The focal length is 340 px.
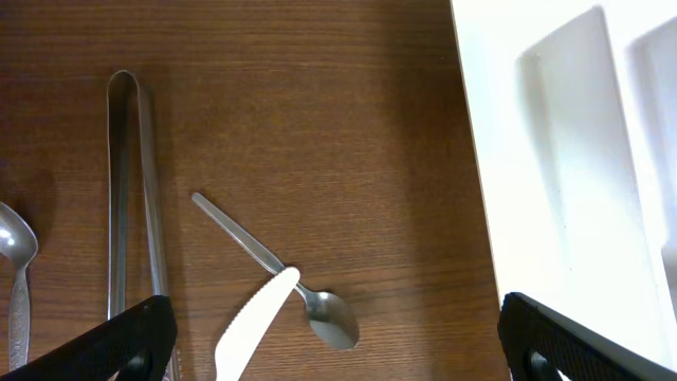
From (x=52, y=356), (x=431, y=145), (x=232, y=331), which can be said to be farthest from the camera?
(x=431, y=145)

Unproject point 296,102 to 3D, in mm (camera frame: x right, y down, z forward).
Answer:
(-30, -62, 236)

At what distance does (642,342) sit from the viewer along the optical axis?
19.9 cm

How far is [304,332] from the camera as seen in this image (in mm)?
222

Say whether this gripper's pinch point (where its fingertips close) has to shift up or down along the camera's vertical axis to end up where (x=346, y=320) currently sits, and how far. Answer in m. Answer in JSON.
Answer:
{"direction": "down", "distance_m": 0.046}

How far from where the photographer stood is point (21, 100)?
226 millimetres

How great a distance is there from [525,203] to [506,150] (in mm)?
39

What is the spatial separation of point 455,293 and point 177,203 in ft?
0.638

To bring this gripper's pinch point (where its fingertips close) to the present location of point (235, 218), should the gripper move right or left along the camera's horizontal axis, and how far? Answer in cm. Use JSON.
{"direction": "left", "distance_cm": 6.8}

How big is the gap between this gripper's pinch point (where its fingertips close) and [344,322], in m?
0.124

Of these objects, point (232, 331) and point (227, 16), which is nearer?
point (232, 331)

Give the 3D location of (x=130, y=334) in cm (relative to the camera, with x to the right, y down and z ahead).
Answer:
(-4.7, 3.2, 7.6)

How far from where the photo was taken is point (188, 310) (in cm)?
21.9

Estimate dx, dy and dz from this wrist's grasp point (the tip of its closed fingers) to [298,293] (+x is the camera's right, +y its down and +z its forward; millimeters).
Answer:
(-26, 33, 129)

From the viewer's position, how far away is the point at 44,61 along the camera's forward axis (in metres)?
0.229

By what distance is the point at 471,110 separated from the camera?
0.189 meters

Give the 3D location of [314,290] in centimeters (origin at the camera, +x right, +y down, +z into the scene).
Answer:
(-1.6, 6.5, 22.5)

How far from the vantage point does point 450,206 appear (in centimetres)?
23.6

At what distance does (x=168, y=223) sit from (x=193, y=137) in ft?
0.195

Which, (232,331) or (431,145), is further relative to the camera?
(431,145)

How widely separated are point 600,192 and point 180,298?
10.76 inches

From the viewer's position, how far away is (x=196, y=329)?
219 mm

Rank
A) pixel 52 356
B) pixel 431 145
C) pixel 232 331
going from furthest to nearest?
pixel 431 145 > pixel 232 331 > pixel 52 356

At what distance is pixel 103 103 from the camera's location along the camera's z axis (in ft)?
0.750

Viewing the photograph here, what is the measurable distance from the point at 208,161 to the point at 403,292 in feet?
0.513

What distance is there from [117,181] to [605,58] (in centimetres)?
31.2

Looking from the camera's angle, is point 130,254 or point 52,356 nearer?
point 52,356
